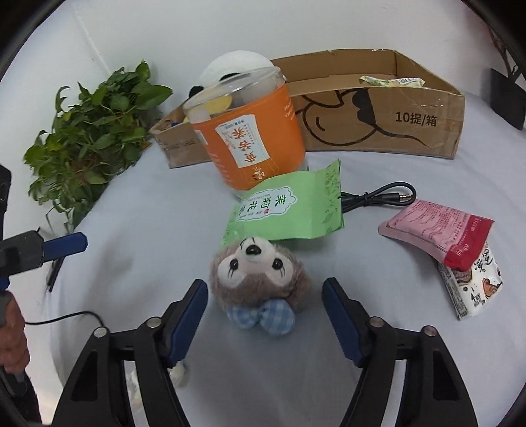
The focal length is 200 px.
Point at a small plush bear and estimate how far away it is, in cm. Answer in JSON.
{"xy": [260, 283], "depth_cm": 10.4}
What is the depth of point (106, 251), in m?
0.241
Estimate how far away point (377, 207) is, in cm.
14.2
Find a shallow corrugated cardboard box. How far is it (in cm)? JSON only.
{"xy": [346, 113], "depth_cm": 15.6}
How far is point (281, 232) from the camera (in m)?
0.117
